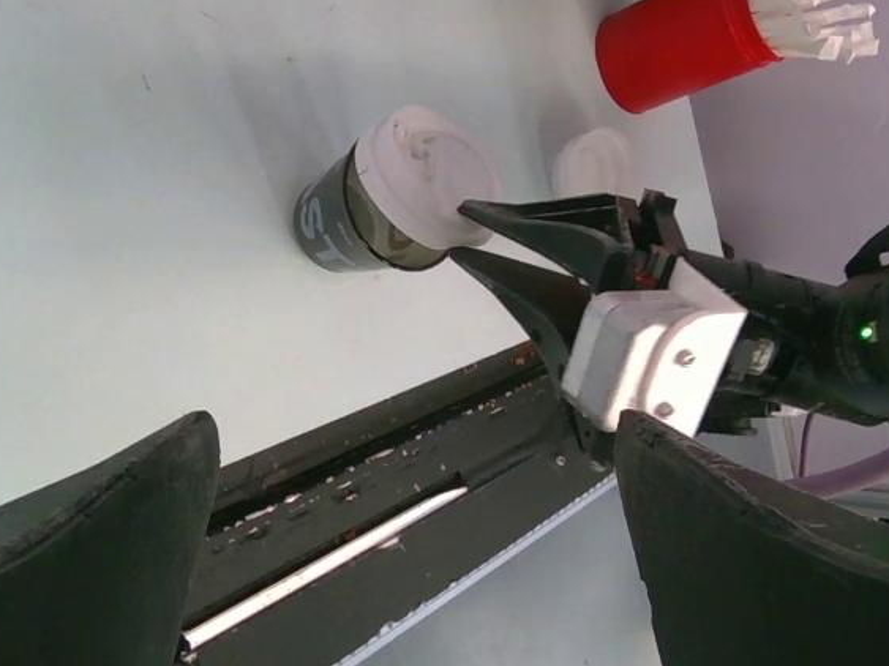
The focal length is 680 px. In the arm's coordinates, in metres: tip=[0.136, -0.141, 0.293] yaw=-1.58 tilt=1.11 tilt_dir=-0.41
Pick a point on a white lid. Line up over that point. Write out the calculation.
White lid: pixel (425, 169)
Spot straight below the gripper: (102, 411)
Error right in the picture ~ 0.120 m
Error up in the picture ~ 0.124 m
Picture right, in the arm's axes = (cos(yaw), sin(yaw)) = (cos(-1.58), sin(-1.58)) = (-0.009, -1.000)
Picture up, in the arm's axes = (-sin(yaw), cos(yaw)) = (1.000, -0.009)
Move = error right * picture right + error up * picture up = 0.120 * (-0.009, -1.000) + 0.124 * (1.000, -0.009) = (0.123, -0.121) m
New position = tip + move = (0.136, -0.141) + (0.123, -0.121) = (0.259, -0.262) m
Distance to move = sqrt(0.123**2 + (-0.121)**2) = 0.173 m
Lined up before the move (within 0.02 m)? 0.173 >= 0.02, so no
